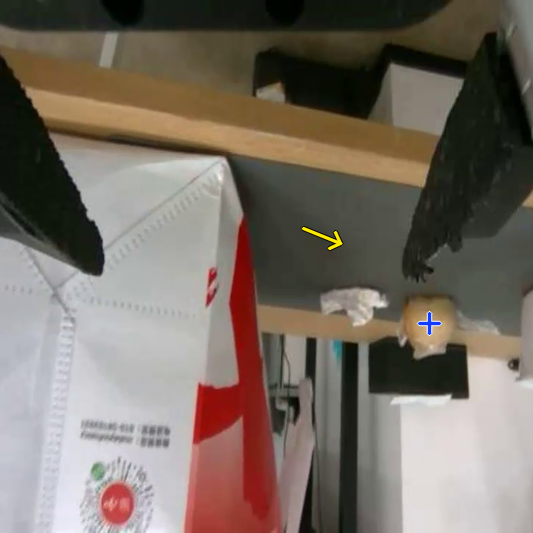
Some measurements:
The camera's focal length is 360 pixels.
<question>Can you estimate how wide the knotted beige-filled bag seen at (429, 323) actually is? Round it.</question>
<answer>3 inches</answer>
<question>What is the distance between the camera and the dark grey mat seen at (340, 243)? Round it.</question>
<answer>16 inches</answer>
